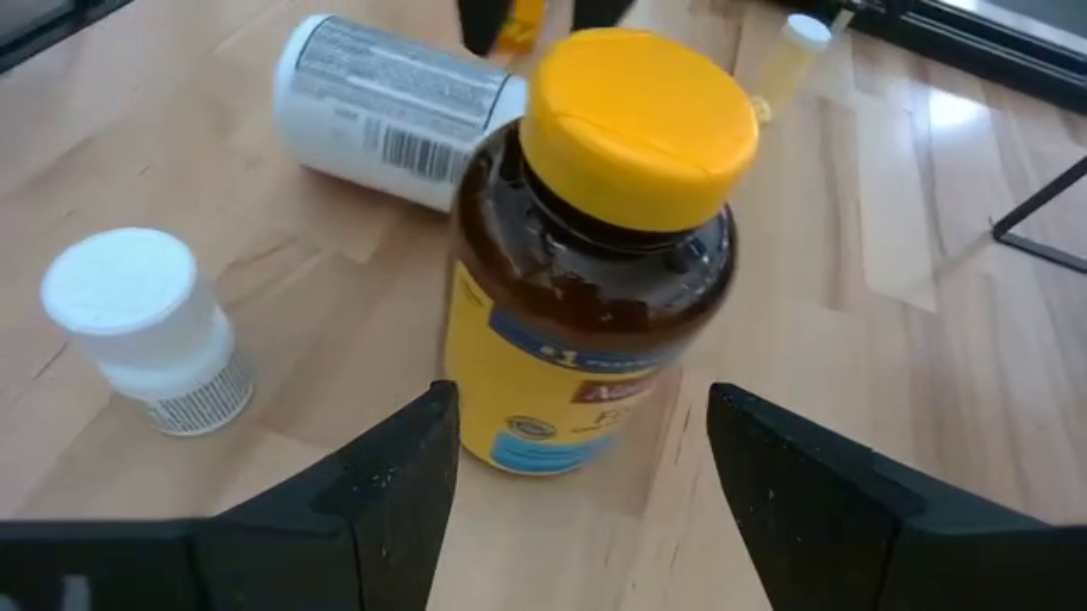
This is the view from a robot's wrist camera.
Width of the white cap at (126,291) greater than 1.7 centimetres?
yep
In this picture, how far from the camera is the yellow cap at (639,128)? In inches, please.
about 3.9 inches
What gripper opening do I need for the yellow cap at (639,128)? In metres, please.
about 0.043 metres
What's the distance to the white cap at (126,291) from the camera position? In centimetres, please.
about 13.6 centimetres
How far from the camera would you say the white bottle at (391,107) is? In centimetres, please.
about 20.8 centimetres
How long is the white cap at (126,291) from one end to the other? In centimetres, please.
about 7.0 centimetres
